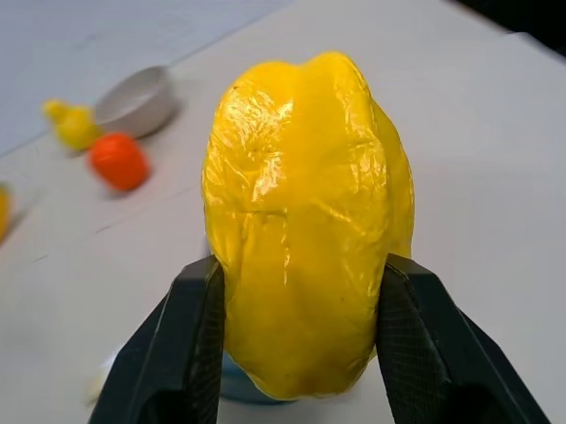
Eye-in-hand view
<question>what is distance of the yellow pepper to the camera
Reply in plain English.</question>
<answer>About 3.2 in from the camera.</answer>
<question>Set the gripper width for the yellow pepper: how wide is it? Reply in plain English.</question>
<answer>It measures about 2.1 in.</answer>
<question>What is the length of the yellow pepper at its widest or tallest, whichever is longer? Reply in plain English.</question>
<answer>I'd say 3.3 in.</answer>
